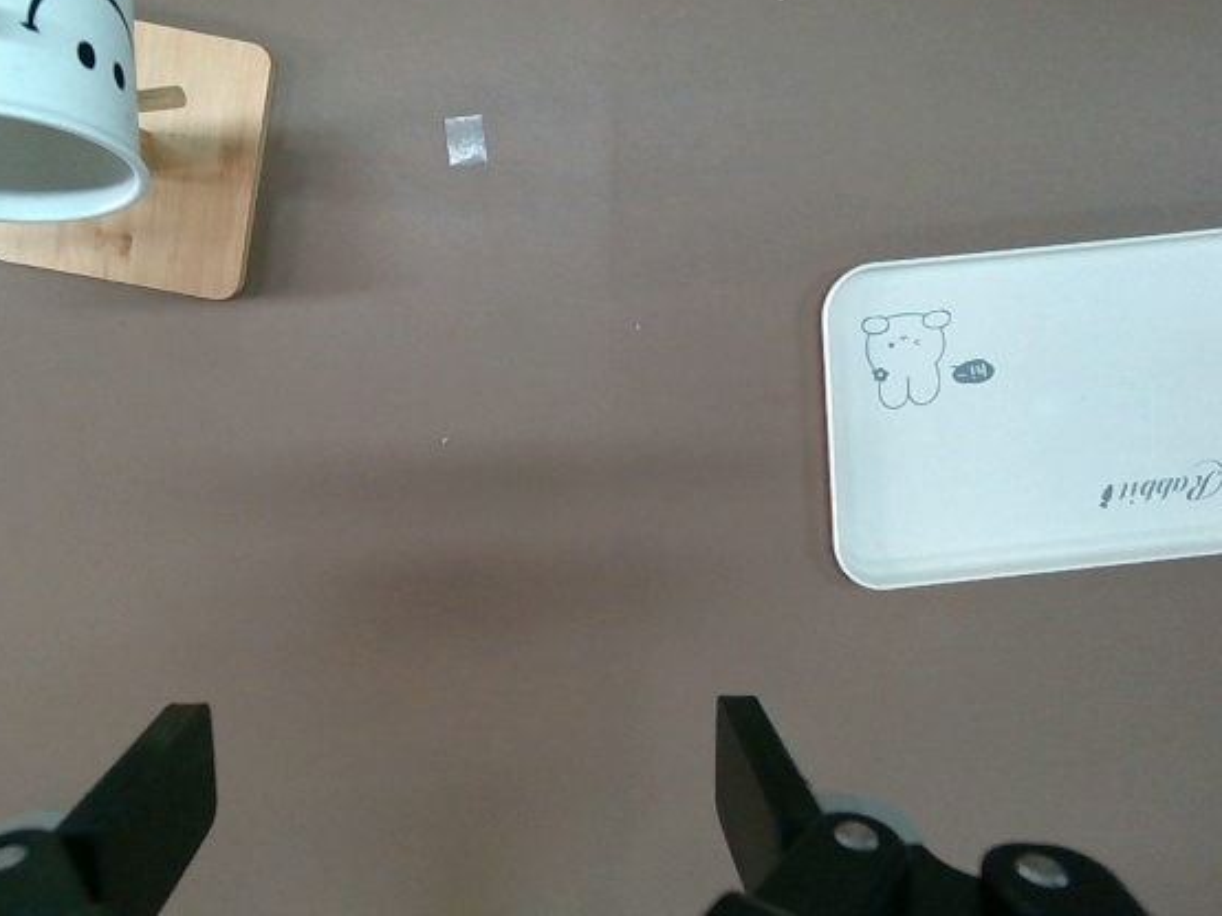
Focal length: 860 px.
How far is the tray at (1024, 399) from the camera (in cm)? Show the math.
Physical size ~ 21.6 cm
Opposite edges: (1014, 252), (1045, 570)
Size in pixels = sqrt((1045 - 1014)**2 + (570 - 252)**2) = 320 px
Depth = focal length * physical size / size in pixels = 860 * 21.6 / 320 = 58.0 cm
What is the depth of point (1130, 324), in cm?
55.7
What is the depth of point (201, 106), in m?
0.523
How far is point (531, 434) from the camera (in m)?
0.560
